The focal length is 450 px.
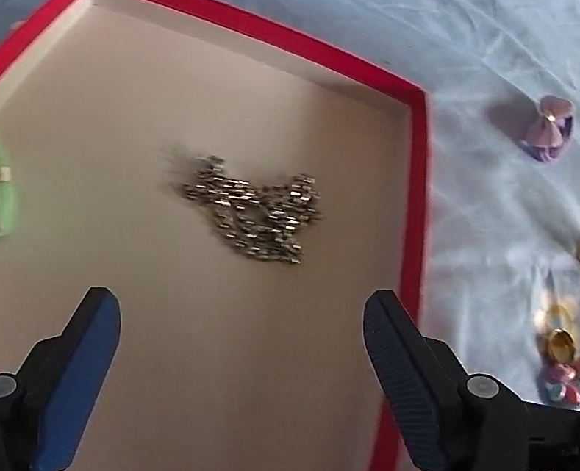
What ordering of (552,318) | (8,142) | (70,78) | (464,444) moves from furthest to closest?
(552,318) → (70,78) → (8,142) → (464,444)

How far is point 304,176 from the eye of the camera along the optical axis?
0.213 m

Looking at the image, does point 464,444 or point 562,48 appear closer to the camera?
point 464,444

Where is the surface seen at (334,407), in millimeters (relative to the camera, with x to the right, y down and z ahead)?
(18, 68, 171)

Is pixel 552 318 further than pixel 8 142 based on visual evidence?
Yes

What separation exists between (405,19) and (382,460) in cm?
28.6

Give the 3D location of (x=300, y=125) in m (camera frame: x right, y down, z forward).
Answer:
(0.006, -0.058, 0.233)

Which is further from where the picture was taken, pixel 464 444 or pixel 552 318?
pixel 552 318

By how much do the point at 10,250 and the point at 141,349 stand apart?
6.5cm

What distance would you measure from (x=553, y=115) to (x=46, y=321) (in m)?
0.319

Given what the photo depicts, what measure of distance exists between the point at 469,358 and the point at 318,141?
0.435ft

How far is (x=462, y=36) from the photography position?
31.6 centimetres

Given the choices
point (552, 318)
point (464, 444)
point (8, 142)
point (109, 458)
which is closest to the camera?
point (464, 444)

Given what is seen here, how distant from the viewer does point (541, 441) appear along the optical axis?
0.065 m

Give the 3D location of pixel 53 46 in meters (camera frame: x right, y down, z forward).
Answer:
(-0.126, -0.099, 0.203)

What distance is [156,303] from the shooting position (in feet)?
0.552

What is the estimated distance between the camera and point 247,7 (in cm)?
26.4

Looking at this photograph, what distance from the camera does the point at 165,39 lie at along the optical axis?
231 mm

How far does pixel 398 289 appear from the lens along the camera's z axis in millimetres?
194

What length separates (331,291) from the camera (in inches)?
7.67

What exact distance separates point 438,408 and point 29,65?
226 mm

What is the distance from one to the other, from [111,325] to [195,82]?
160 mm

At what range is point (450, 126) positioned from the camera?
0.879 feet
